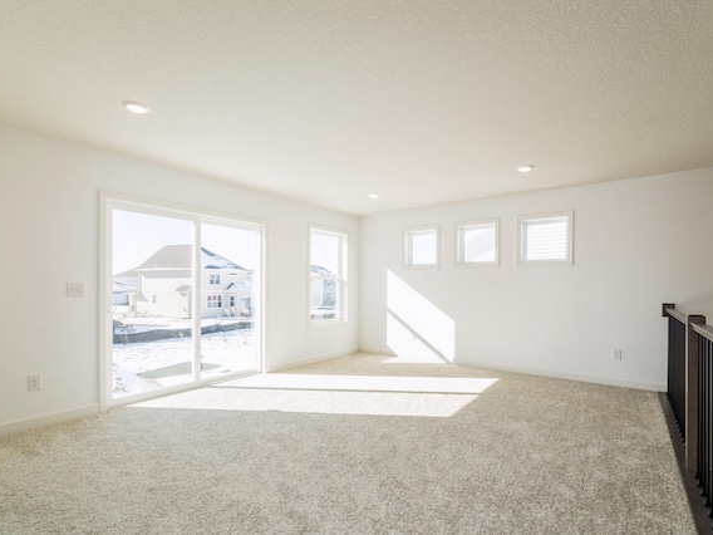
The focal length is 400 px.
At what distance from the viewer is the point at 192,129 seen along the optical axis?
10.6ft

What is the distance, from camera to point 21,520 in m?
2.05

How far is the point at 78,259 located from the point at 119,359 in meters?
1.03

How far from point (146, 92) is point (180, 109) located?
0.27 meters

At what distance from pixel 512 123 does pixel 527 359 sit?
3.35 metres

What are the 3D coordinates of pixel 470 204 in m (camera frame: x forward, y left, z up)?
(5.75, -1.65, 0.92)

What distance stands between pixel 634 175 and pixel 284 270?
4388 mm

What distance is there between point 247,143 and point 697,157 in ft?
13.7

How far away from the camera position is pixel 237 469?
2.58 m

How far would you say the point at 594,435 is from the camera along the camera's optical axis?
3041mm

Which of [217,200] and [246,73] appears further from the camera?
[217,200]

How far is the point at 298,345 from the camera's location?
19.0ft

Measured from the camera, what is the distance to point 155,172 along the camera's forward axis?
4.18 m

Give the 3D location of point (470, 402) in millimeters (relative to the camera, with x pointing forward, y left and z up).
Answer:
(3934, -1128, -1336)

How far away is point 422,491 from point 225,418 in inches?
77.5

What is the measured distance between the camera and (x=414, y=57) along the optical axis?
216 centimetres

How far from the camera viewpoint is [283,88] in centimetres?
254

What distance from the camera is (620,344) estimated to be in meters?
4.54

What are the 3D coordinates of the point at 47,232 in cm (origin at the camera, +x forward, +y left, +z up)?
(343, 259, 29)

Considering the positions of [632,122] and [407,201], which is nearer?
[632,122]

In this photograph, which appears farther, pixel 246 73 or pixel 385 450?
pixel 385 450

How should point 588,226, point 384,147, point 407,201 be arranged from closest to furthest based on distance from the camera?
point 384,147, point 588,226, point 407,201

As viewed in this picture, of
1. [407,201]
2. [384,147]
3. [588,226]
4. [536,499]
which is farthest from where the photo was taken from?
[407,201]
